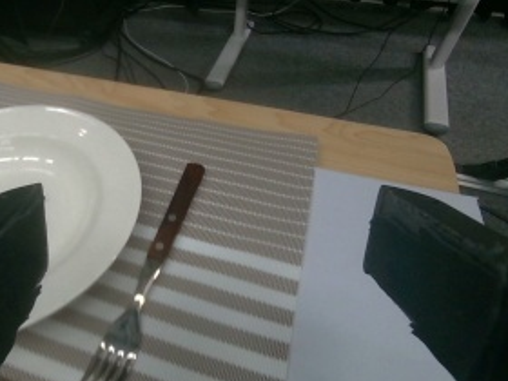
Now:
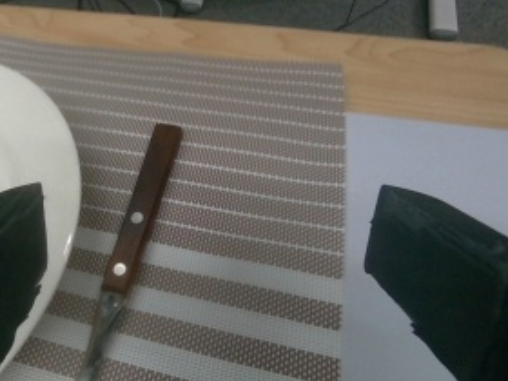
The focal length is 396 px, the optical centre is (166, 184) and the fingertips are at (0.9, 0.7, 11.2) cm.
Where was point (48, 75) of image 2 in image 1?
[114, 126]
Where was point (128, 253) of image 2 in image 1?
[165, 239]
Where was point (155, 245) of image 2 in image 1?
[181, 237]
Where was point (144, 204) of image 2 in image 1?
[177, 210]
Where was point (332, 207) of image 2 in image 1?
[300, 224]
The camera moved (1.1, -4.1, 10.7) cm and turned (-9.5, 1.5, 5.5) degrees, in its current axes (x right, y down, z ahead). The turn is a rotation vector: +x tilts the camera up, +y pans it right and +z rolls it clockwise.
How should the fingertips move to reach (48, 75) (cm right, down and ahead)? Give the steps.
Same point in image 1: (114, 126)
Lens distortion: small
Corrected for the turn = (114, 126) rotated by (9.5, -1.5, -5.5) degrees = (92, 62)
Shift in x = 92 - 48 = 44 px
Pixels from centre = 92 - 166 = -74 px
Depth = (focal length · move right - pixels from centre · move ahead) / shift = (396 · 1.1 - (-74) · 10.7) / 44 = (435.6 - (-791.8)) / 44 = 1227.4 / 44 = 27.9 cm
Right of the camera = (x - centre x) · depth / focal length = (48 - 166) · 27.9 / 396 = -8.3 cm
Down from the camera = (y - centre y) · depth / focal length = (75 - 184) · 27.9 / 396 = -7.7 cm
Offset = (right, down, depth) - fingertips = (-8.3, -7.7, 27.9) - (0.9, 0.7, 11.2) = (-9.2, -8.4, 16.7) cm
Between the fingers? no
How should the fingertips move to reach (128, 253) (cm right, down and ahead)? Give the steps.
Same point in image 1: (165, 239)
Lens distortion: small
Corrected for the turn = (165, 239) rotated by (9.5, -1.5, -5.5) degrees = (157, 173)
Shift in y = 173 - 253 = -80 px
Pixels from centre = 173 - 184 = -11 px
Depth = (focal length · move down - pixels from centre · move ahead) / shift = (396 · (-4.1) - (-11) · 10.7) / (-80) = (-1623.6 - (-117.7)) / (-80) = -1505.9 / (-80) = 18.8 cm
Right of the camera = (x - centre x) · depth / focal length = (128 - 166) · 18.8 / 396 = -1.8 cm
Down from the camera = (y - centre y) · depth / focal length = (253 - 184) · 18.8 / 396 = 3.3 cm
Offset = (right, down, depth) - fingertips = (-1.8, 3.3, 18.8) - (0.9, 0.7, 11.2) = (-2.7, 2.6, 7.6) cm
Between the fingers? no
